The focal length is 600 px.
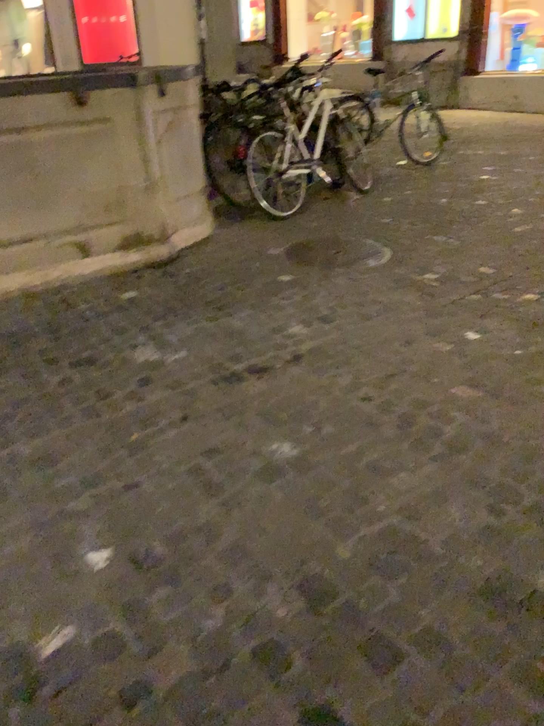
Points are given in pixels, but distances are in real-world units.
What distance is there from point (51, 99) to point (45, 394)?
1728 millimetres

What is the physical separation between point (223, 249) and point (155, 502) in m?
2.47

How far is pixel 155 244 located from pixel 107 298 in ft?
2.23

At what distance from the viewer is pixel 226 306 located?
3271 mm

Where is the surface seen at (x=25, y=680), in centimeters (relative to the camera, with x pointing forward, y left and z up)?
(136, 55, -73)

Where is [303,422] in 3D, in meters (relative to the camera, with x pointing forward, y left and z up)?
(2.27, -0.12, -0.25)

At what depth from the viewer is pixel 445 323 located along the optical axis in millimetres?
3041

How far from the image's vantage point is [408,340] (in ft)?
9.43

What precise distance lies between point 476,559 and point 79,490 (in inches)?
48.4

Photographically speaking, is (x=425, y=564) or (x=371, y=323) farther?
(x=371, y=323)

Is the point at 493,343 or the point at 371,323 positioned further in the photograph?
the point at 371,323

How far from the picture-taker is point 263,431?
2.23m

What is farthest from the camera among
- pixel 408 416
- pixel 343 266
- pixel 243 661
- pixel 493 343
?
pixel 343 266

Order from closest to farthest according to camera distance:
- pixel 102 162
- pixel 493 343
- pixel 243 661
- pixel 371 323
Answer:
pixel 243 661
pixel 493 343
pixel 371 323
pixel 102 162

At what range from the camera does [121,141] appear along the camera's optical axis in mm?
3566

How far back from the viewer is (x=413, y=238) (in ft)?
14.2

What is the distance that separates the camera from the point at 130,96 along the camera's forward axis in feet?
11.5

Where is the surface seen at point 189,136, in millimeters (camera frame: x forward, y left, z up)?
(4234, 570, 1540)

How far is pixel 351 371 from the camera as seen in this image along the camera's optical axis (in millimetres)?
2615

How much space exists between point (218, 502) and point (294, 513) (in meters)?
0.24

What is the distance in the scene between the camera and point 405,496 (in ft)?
6.14

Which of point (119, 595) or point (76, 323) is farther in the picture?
point (76, 323)

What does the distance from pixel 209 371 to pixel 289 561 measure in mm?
1164
